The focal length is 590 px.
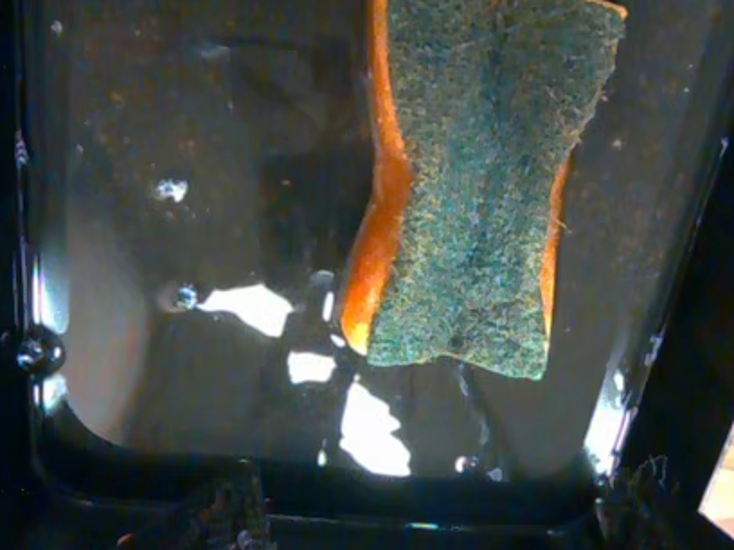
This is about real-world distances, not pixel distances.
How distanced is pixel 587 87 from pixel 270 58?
7.3 cm

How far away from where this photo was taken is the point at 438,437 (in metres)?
0.178

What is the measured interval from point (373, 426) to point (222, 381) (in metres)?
0.046

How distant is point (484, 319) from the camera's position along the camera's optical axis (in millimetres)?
139

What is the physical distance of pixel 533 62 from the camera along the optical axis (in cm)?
12.0

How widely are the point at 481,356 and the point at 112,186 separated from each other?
0.328ft

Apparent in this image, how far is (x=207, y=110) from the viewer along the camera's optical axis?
14.6cm

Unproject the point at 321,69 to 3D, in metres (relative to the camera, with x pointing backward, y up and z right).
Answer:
(-0.143, 0.049, -0.010)

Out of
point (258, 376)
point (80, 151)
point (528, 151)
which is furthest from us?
point (258, 376)

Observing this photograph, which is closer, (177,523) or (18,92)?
(177,523)

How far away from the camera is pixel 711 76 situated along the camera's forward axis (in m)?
0.143

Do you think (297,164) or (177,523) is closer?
(177,523)

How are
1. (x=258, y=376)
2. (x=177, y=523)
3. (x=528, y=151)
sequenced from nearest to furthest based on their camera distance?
(x=177, y=523) → (x=528, y=151) → (x=258, y=376)

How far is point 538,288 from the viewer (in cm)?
13.7

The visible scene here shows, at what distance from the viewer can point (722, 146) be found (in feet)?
0.488

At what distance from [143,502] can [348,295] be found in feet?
0.307

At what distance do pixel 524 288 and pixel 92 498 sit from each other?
138 mm

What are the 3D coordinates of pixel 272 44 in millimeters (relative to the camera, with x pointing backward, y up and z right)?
(-141, 54, -22)

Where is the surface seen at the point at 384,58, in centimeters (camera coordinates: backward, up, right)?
(-12.0, 4.4, 0.4)

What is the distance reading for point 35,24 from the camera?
0.139 meters

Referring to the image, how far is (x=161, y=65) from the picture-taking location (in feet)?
0.469

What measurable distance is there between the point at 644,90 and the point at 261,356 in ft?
0.412

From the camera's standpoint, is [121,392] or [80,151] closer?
[80,151]
